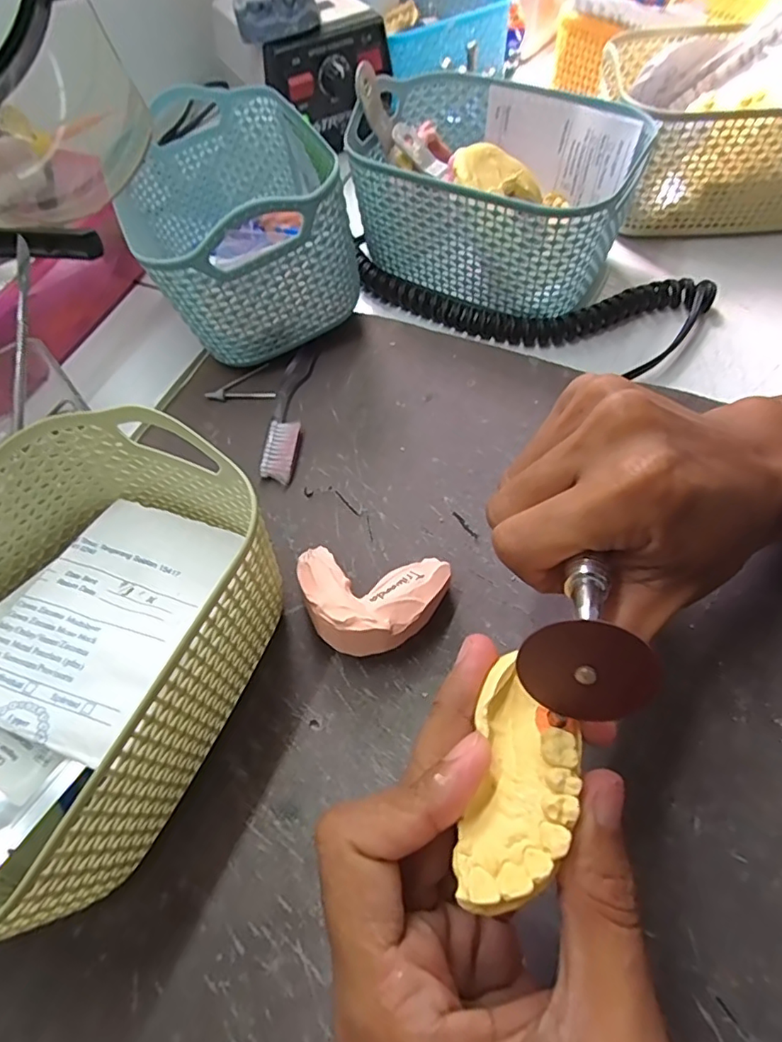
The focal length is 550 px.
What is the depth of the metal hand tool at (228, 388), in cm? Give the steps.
Edges: (204, 397), (271, 364)
Actual size across the line of sight: about 4.5 cm
Apparent size = sqrt((271 - 204)^2 + (397 - 364)^2) = 75 px
Distance from the camera = focal length * actual size / apparent size = 550 * 4.5 / 75 = 33.0 cm
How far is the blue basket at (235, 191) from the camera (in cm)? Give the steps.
Edges: (235, 88), (235, 367)
Actual size across the line of sight: about 17.4 cm
Apparent size = 367 - 88 = 279 px
Distance from the camera = focal length * actual size / apparent size = 550 * 17.4 / 279 = 34.3 cm
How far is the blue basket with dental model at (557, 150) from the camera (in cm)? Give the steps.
Edges: (343, 137), (631, 202)
Actual size across the line of sight: about 19.0 cm
Apparent size = sqrt((631 - 343)^2 + (202 - 137)^2) = 295 px
Distance from the camera = focal length * actual size / apparent size = 550 * 19.0 / 295 = 35.4 cm
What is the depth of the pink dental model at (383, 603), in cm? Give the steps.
Edges: (296, 575), (451, 575)
Actual size across the line of sight: about 6.9 cm
Apparent size = 451 - 296 = 155 px
Distance from the camera = focal length * actual size / apparent size = 550 * 6.9 / 155 = 24.5 cm
